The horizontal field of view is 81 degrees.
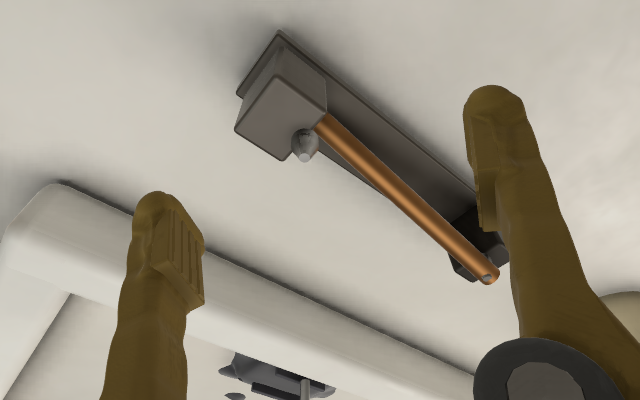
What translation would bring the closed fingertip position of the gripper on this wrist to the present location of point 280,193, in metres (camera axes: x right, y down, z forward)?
(-0.034, 0.004, 0.193)

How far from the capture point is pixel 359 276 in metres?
0.403

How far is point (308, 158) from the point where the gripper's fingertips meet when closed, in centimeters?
6.9

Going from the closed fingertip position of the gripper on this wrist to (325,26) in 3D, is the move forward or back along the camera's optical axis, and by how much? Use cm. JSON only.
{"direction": "forward", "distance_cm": 10.5}

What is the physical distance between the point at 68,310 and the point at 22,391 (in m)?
0.254

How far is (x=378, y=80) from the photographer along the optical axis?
0.867 ft

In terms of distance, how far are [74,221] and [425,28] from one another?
0.295 m

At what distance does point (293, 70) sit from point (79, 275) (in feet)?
0.746

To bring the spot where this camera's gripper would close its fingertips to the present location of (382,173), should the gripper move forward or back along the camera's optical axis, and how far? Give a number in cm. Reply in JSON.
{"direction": "forward", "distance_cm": 11.6}

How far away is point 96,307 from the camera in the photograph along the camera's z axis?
420 millimetres

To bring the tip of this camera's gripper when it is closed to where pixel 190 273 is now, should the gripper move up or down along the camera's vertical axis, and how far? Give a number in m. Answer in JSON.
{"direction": "down", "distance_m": 0.032}

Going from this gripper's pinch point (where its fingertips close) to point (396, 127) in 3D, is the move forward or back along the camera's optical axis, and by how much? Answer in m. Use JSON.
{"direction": "forward", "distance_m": 0.133}

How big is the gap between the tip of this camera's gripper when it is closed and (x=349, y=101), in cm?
13.2

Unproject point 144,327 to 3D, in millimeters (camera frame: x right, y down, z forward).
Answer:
(-42, 30, 89)

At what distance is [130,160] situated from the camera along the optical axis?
30.4 centimetres

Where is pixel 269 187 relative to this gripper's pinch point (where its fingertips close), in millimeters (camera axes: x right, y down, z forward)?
(-43, -2, 189)

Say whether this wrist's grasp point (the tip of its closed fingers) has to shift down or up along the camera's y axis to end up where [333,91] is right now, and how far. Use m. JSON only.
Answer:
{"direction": "up", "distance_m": 0.062}

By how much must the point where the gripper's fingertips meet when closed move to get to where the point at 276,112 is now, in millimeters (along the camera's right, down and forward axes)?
(-24, -38, 69)

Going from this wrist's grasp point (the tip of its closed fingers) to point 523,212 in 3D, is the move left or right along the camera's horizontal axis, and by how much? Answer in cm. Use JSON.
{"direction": "right", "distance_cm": 4.4}

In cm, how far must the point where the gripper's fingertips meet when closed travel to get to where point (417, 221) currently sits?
14.6
